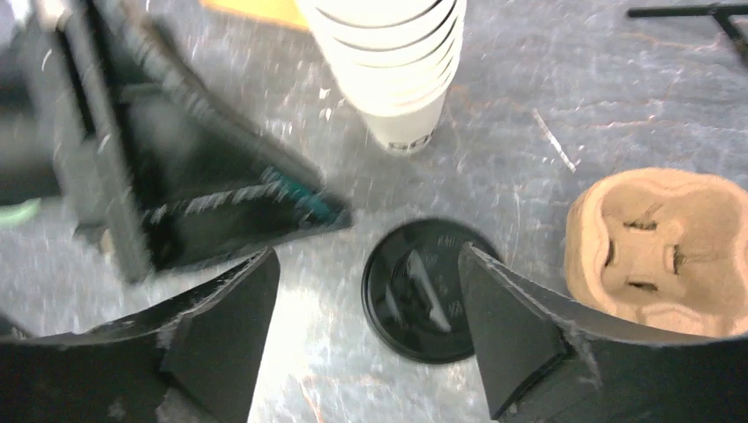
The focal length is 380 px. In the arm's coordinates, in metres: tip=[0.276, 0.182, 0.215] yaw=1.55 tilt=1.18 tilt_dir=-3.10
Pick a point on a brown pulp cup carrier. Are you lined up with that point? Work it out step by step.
Brown pulp cup carrier: at (655, 262)
Where the gripper would land, going straight down: (390, 280)
Offset right in the picture ≈ 0.189 m
Offset up in the picture ≈ 0.018 m
Picture right, in the arm's axes = (cos(yaw), sin(yaw)) = (cos(1.55), sin(1.55)) = (0.021, 1.000)
Picture up, in the arm's axes = (-sin(yaw), cos(yaw)) = (-1.000, 0.021)
Move = offset right * picture right + offset up * picture up = 0.189 * (0.021, 1.000) + 0.018 * (-1.000, 0.021) = (-0.014, 0.189) m
Goal = tip + move = (0.276, 0.182) + (-0.014, 0.189) = (0.262, 0.371) m
Distance to move = sqrt((-0.014)^2 + 0.189^2) = 0.190 m
Lined up (within 0.02 m)? 0.190 >= 0.02, so no
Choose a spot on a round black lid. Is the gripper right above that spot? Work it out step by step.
Round black lid: at (411, 293)
Where the gripper would land, going straight down: (390, 280)
Offset right in the picture ≈ 0.012 m
Offset up in the picture ≈ -0.008 m
Picture right, in the arm's axes = (cos(yaw), sin(yaw)) = (cos(1.55), sin(1.55)) = (0.021, 1.000)
Picture up, in the arm's axes = (-sin(yaw), cos(yaw)) = (-1.000, 0.021)
Move = offset right * picture right + offset up * picture up = 0.012 * (0.021, 1.000) + (-0.008) * (-1.000, 0.021) = (0.008, 0.012) m
Goal = tip + move = (0.276, 0.182) + (0.008, 0.012) = (0.284, 0.194) m
Distance to move = sqrt(0.008^2 + 0.012^2) = 0.014 m
Lined up (within 0.02 m)? 0.014 < 0.02, so yes
